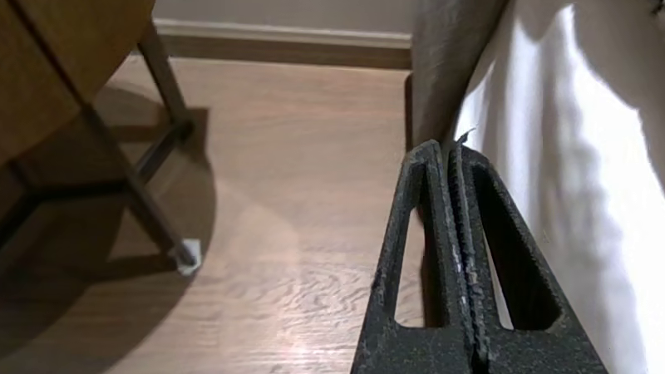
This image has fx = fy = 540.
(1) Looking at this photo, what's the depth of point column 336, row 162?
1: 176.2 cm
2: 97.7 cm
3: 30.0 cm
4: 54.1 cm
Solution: 2
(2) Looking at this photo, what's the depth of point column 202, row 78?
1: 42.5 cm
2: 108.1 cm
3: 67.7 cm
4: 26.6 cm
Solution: 2
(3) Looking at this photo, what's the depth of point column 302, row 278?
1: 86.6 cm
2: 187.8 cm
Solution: 1
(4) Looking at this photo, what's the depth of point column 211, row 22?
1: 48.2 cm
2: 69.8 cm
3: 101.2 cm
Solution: 3
